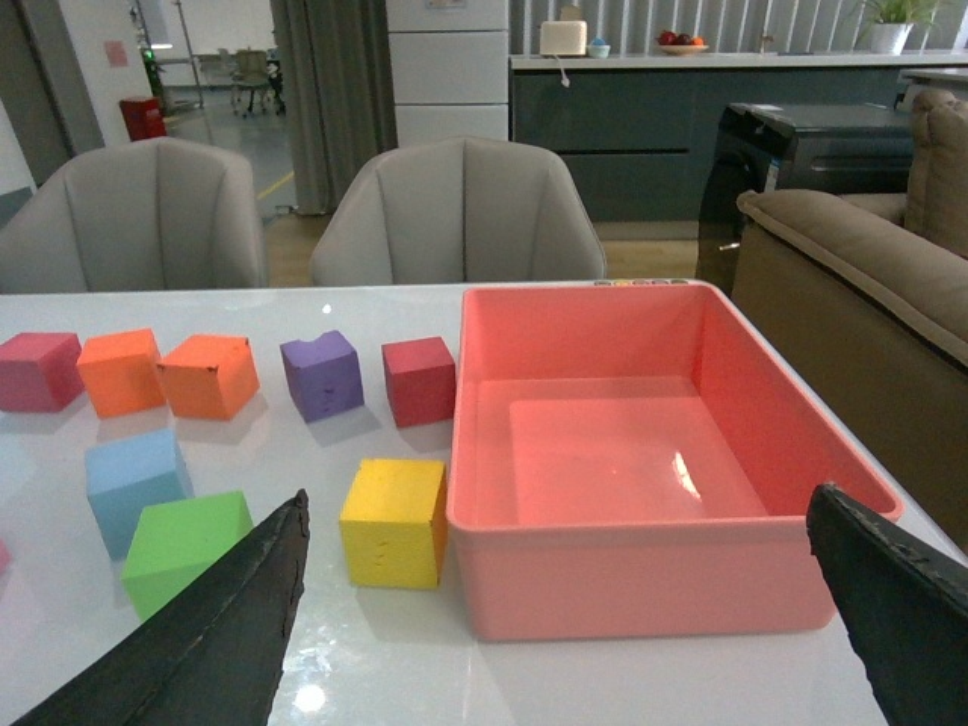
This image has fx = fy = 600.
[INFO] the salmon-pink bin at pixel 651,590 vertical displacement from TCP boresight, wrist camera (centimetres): 21.4 down
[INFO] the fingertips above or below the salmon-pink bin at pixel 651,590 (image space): above
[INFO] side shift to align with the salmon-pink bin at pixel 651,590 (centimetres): 8.7 right
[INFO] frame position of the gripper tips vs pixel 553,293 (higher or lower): lower
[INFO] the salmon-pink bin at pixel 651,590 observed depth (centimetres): 34.7
